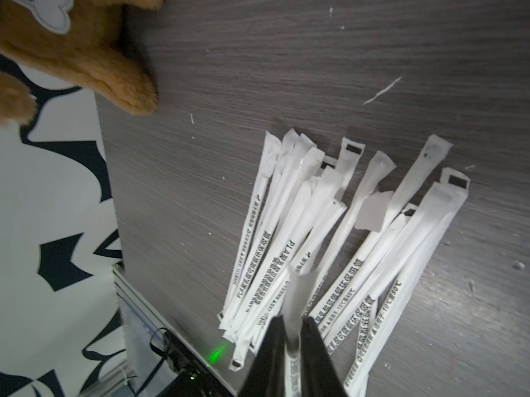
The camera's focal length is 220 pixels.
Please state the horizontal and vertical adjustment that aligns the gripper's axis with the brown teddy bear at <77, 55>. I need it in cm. 20.2cm to the left, then 10.8cm up
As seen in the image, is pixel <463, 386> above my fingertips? no
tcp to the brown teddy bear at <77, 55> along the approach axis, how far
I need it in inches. 6.8in
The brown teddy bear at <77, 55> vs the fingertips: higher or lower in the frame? higher
